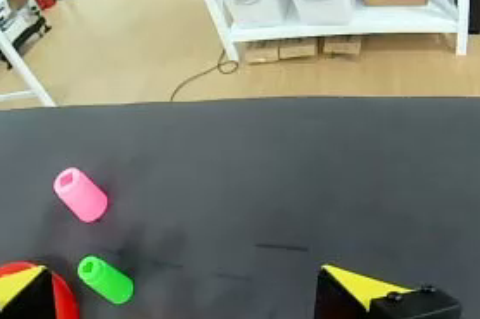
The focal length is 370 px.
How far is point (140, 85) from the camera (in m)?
1.955
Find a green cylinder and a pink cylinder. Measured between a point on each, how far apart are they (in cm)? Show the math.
Green cylinder: pixel (101, 276), depth ≈ 28.6 cm
Pink cylinder: pixel (73, 187), depth ≈ 36.6 cm
Offset across the image ≈ 8.3 cm
Depth offset = 36.6 − 28.6 = 8.0 cm
Total distance = √(offset across the image² + depth offset²) = √(8.3² + 8.0²) = 11.5 cm
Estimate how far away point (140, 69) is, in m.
2.072
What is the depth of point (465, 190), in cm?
25.4
